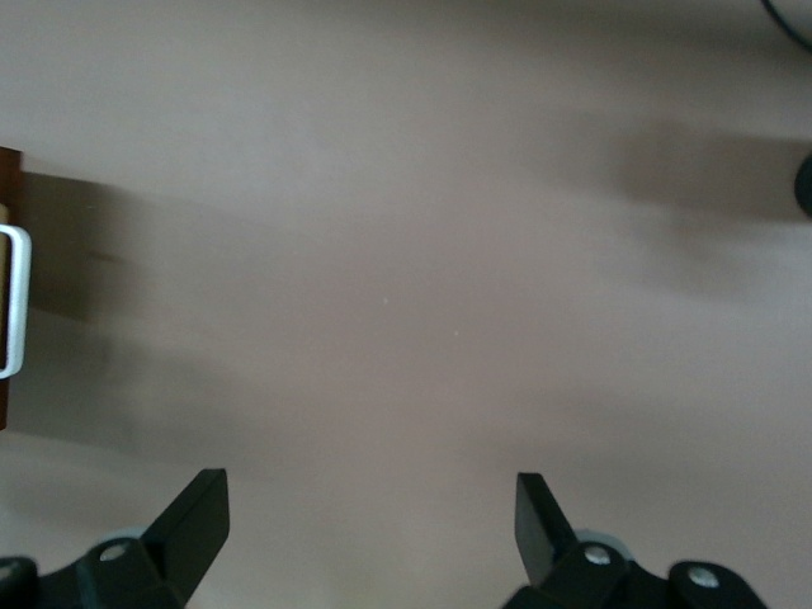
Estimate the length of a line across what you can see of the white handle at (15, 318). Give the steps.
Actual size: about 15.8 cm
Edge pixels: (15, 227), (15, 372)
Apparent size = 372 - 227 = 145 px
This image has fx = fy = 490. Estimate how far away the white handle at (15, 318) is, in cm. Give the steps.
Depth = focal length * actual size / apparent size = 490 * 15.8 / 145 = 53.4 cm
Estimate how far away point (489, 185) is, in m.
0.603
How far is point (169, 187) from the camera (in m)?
0.630
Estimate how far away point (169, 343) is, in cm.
65.7
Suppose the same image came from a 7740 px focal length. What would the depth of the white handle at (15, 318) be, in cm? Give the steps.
Depth = focal length * actual size / apparent size = 7740 * 15.8 / 145 = 843.4 cm
